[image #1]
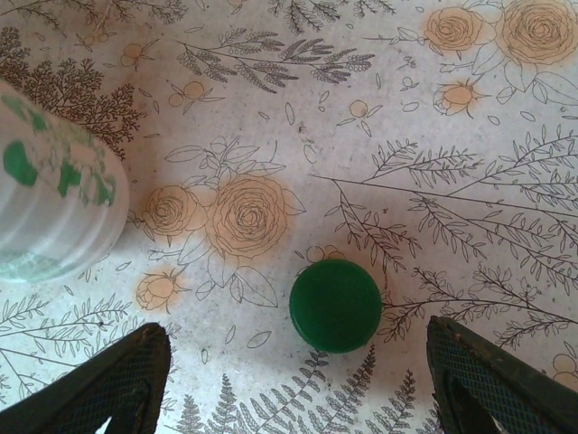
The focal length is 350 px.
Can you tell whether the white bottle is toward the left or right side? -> left
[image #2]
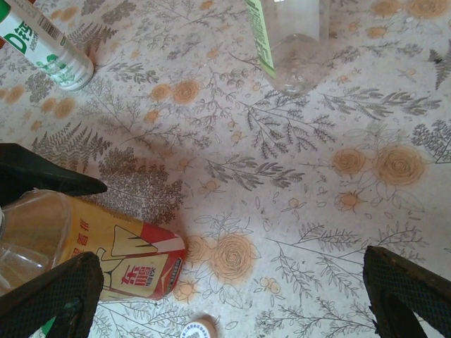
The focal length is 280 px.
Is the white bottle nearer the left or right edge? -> left
